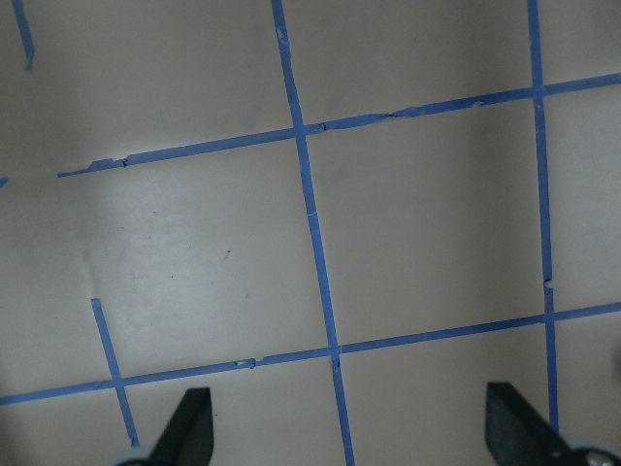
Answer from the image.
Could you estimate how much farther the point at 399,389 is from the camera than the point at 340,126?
From the camera, the point at 399,389 is more distant than the point at 340,126 by 2.7 in.

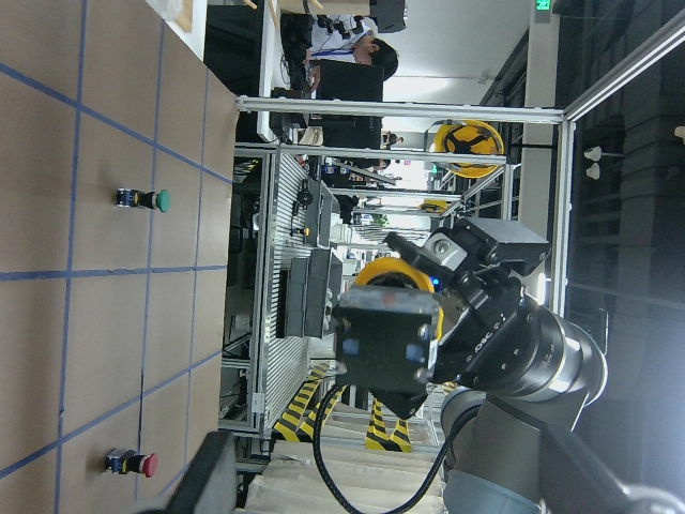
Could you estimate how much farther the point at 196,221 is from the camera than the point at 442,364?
From the camera, the point at 196,221 is more distant than the point at 442,364 by 30.9 in.

